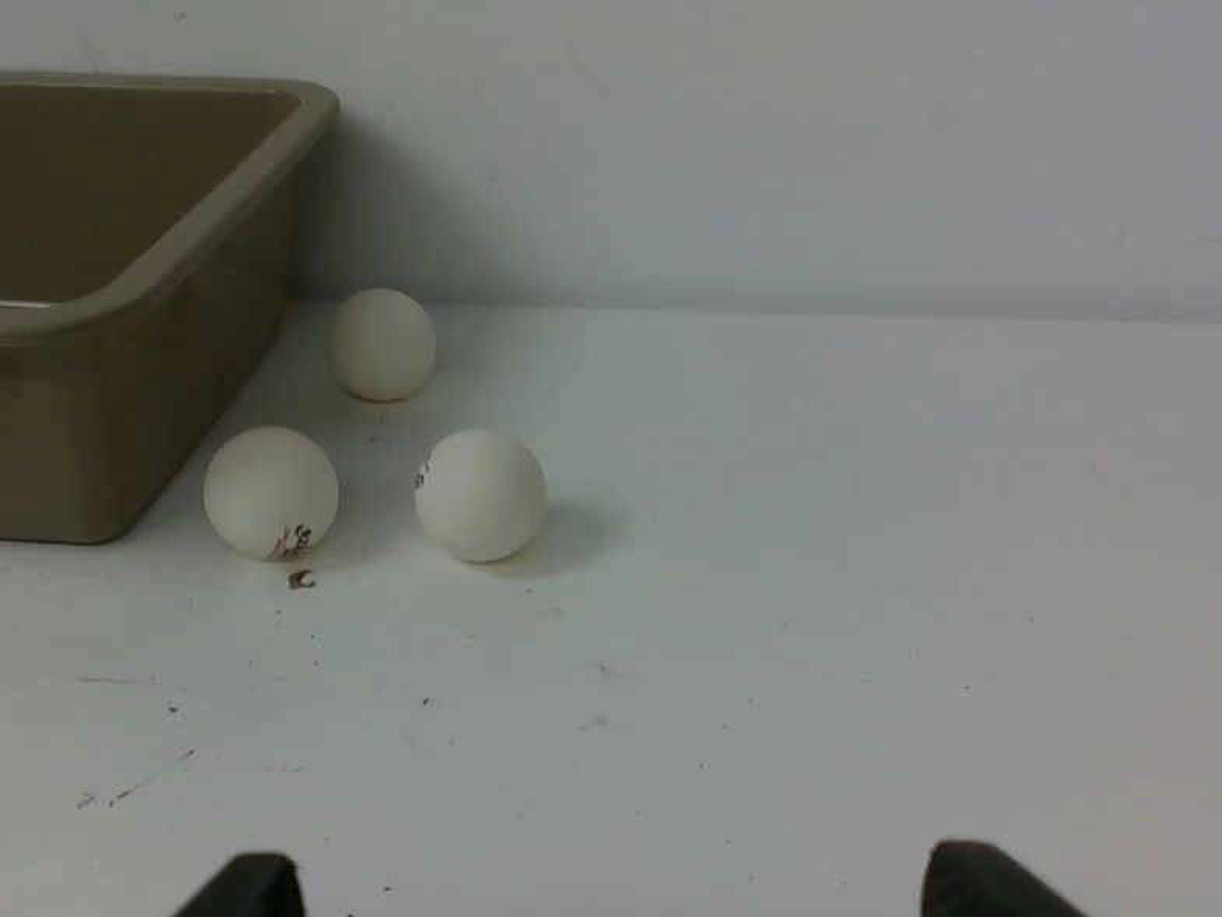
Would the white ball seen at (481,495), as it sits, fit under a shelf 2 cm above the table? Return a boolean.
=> false
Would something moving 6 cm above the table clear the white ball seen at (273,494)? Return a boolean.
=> true
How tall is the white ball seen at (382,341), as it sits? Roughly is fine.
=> I'd say 4 cm.
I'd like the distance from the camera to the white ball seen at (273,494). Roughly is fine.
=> Maybe 42 cm.
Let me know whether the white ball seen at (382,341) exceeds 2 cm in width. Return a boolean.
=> true
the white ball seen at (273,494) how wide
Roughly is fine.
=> I'd say 4 cm.
